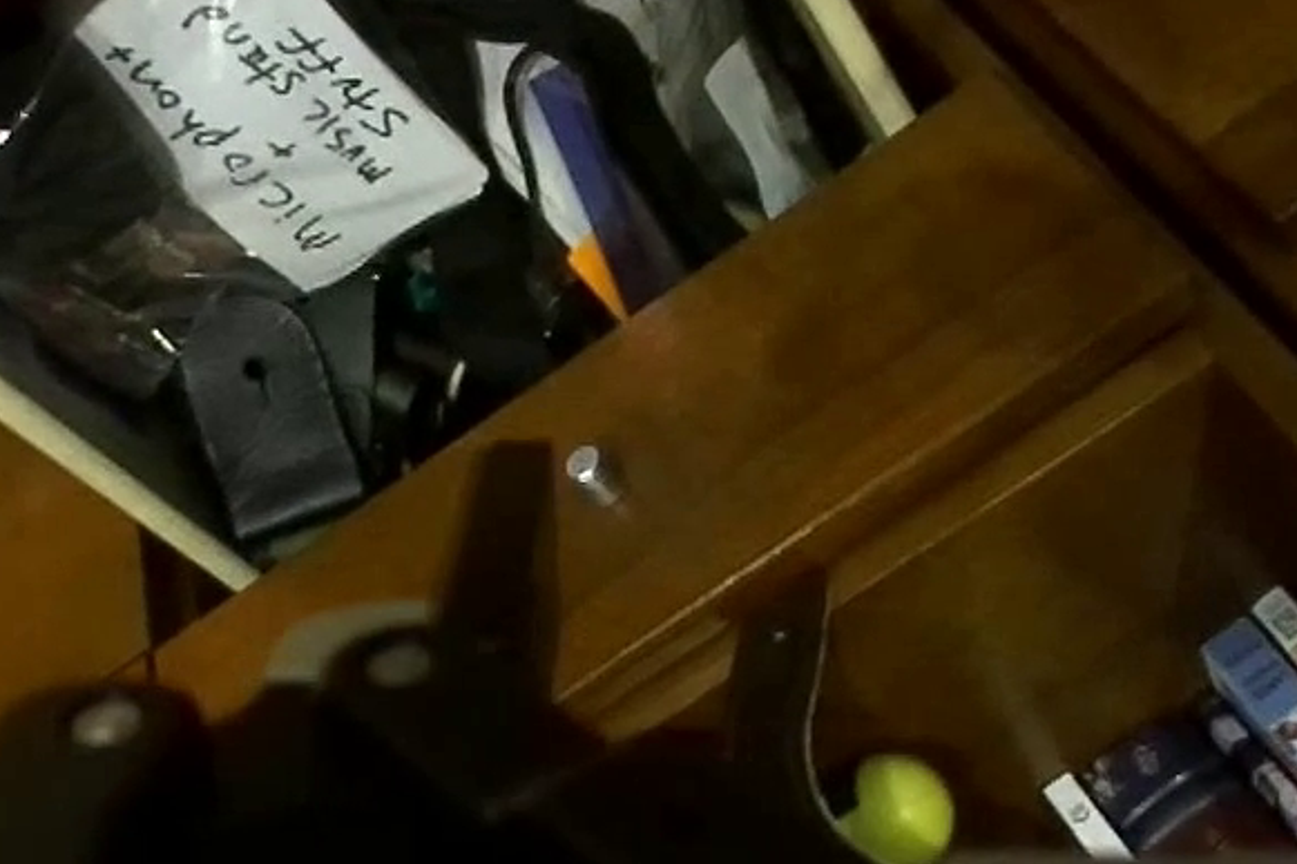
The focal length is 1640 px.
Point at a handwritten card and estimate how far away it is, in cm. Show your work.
Pixel: (275, 94)
Edge pixels: (179, 188), (356, 32)
Apparent size = sqrt((356 - 179)^2 + (188 - 32)^2) = 236 px
Physical size: about 7.5 cm
Distance from the camera = focal length * physical size / apparent size = 1640 * 7.5 / 236 = 52.1 cm
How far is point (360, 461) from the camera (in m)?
0.570
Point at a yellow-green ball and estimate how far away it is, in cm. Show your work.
Pixel: (900, 816)
Edge pixels: (851, 787), (952, 838)
Apparent size = sqrt((952 - 851)^2 + (838 - 787)^2) = 113 px
Physical size: about 3.6 cm
Distance from the camera = focal length * physical size / apparent size = 1640 * 3.6 / 113 = 52.2 cm
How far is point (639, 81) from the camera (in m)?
0.512
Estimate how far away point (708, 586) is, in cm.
47.0
